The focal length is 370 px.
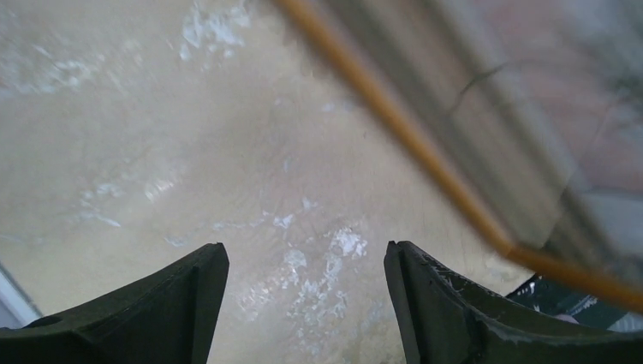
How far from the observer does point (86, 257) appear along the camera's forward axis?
0.28 meters

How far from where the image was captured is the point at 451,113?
343 millimetres

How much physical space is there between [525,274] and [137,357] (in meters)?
0.41

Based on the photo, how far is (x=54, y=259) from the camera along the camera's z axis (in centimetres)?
27.4

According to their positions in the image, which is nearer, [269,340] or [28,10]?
[28,10]

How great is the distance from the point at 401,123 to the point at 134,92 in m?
0.22

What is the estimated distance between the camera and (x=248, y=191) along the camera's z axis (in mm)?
305

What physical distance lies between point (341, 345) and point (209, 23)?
0.980 ft

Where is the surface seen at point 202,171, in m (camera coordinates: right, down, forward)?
(-0.095, -0.008, 0.295)

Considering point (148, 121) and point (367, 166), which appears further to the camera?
point (367, 166)

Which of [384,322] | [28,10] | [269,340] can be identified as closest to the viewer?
[28,10]

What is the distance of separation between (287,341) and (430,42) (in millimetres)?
297

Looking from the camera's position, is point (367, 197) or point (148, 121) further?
point (367, 197)

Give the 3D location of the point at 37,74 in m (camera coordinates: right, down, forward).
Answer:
(-0.200, -0.075, 0.261)

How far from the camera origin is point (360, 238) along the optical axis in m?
0.33

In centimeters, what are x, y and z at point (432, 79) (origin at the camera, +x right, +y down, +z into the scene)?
(10.2, -9.4, 33.5)

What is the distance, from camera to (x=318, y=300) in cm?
32.9

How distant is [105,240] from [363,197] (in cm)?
21.1

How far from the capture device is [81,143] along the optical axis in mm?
272

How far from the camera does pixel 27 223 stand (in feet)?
0.88

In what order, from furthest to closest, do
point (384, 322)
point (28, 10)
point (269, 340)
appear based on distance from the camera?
point (384, 322), point (269, 340), point (28, 10)

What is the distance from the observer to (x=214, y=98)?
0.29 metres

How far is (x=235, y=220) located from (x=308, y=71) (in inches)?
5.41
